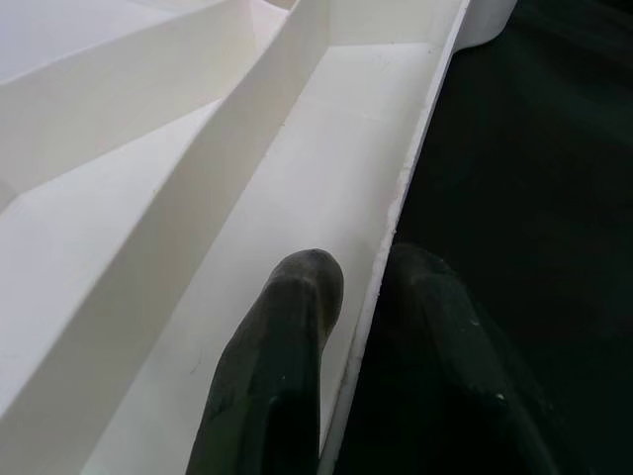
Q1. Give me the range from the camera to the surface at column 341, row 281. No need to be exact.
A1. Roughly 0.09 m from the viewpoint.

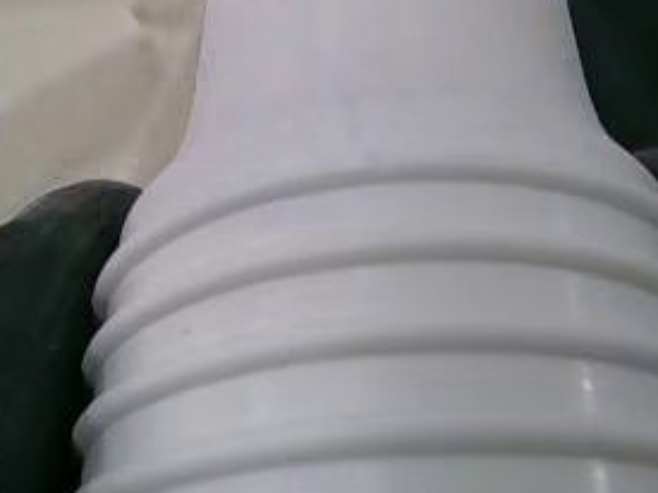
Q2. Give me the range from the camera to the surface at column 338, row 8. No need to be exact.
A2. Roughly 0.08 m from the viewpoint.

